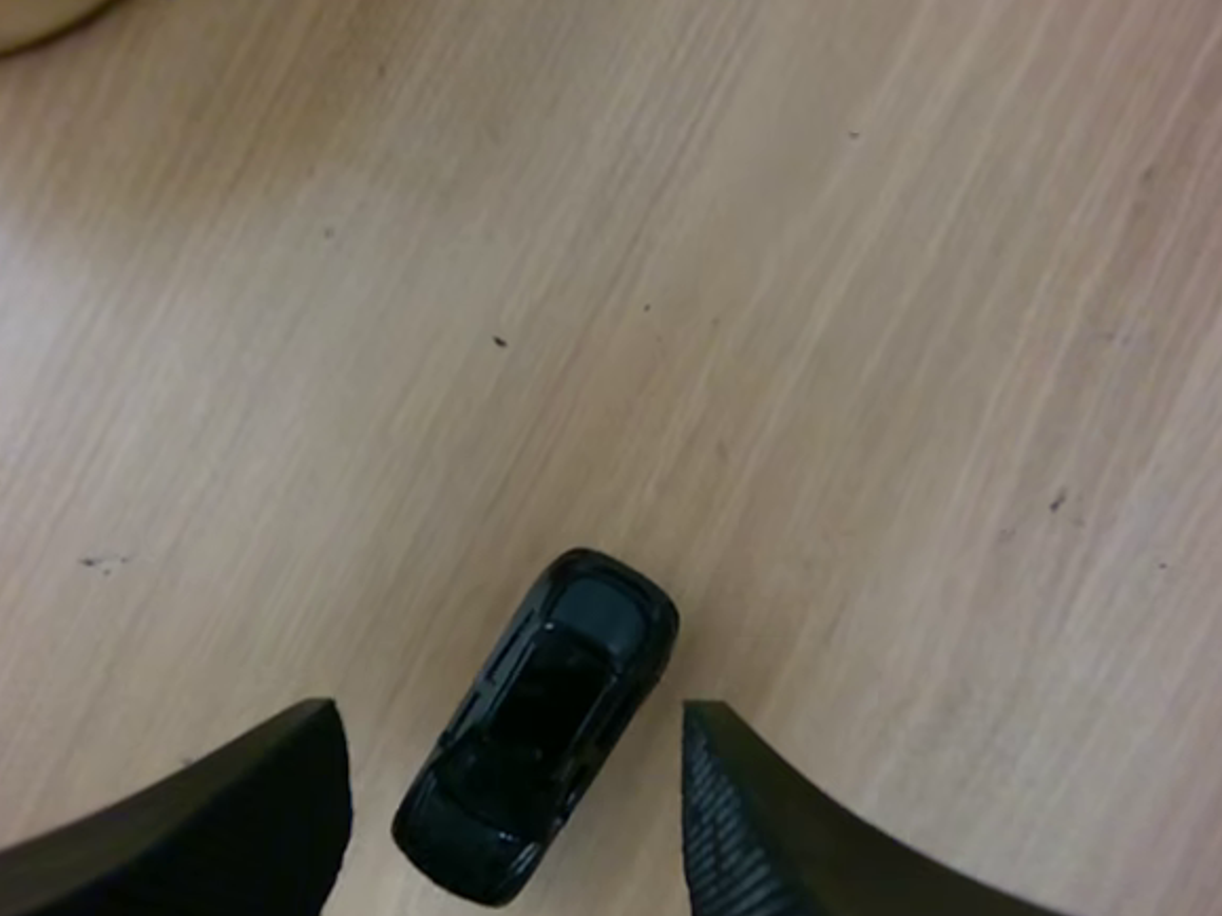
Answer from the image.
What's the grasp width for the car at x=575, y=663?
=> 1.1 inches
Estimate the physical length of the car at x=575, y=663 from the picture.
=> 2.6 inches
